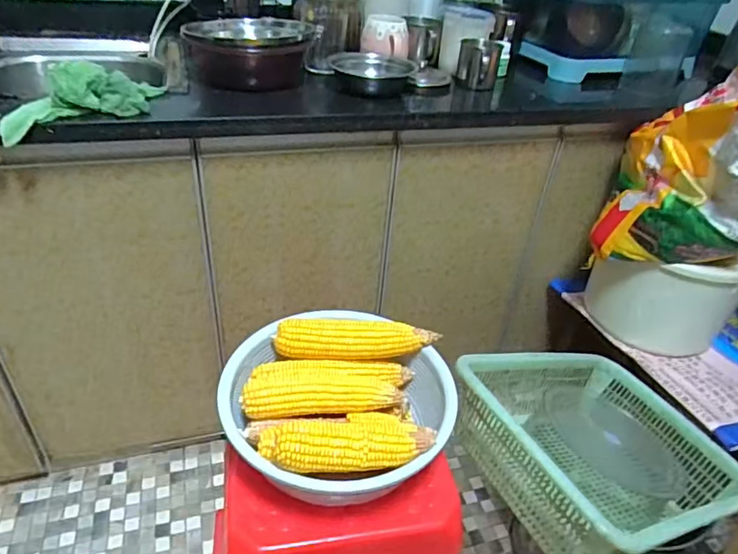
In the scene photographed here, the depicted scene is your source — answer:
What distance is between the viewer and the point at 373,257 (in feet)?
3.503

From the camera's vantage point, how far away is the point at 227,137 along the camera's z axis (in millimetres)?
836

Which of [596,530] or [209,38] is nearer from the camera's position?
[596,530]

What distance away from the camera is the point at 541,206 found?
3.744 feet

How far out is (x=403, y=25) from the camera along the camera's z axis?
1038 millimetres

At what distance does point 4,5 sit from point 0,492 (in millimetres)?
1004

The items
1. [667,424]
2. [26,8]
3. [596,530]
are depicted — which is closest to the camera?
[596,530]

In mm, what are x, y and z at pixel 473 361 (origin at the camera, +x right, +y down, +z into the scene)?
(168, 136, 850)

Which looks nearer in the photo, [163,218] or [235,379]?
[235,379]

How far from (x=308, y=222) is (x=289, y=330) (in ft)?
1.033

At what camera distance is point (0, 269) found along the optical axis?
85.2 centimetres

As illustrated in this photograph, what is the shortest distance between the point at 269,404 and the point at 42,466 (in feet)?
2.583

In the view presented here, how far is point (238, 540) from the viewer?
0.614 m

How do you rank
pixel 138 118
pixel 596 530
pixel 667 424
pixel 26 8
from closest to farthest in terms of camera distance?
pixel 596 530 → pixel 138 118 → pixel 667 424 → pixel 26 8

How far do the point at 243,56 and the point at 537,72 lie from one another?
25.71 inches

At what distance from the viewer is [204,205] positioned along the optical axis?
89.6cm

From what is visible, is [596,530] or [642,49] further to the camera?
[642,49]

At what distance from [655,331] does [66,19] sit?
143.7cm

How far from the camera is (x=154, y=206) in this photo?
0.876m

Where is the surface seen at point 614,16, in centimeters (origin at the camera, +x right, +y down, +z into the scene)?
(50.4, -53.5, 108.9)

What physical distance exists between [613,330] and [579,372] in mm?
186

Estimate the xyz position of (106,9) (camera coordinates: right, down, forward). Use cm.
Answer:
(-59.3, -60.6, 120.0)

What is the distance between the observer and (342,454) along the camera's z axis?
56.2 cm
